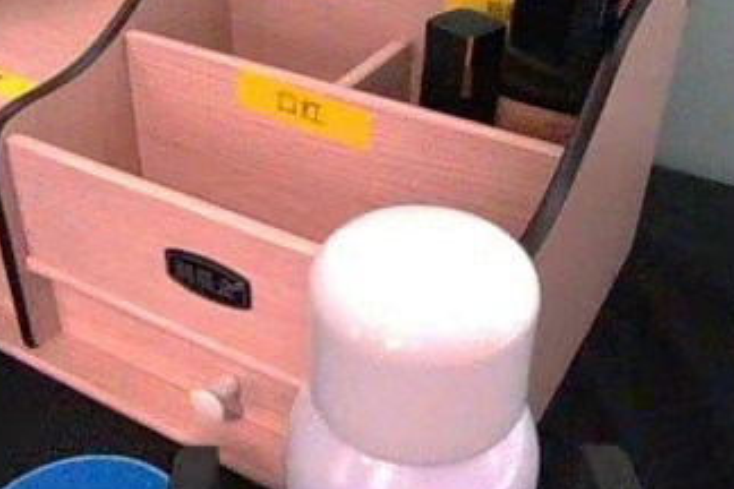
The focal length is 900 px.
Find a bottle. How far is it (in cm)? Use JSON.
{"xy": [413, 458], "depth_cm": 13.3}
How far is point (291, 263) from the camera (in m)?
0.23
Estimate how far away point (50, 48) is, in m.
0.35
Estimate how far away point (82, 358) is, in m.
0.31
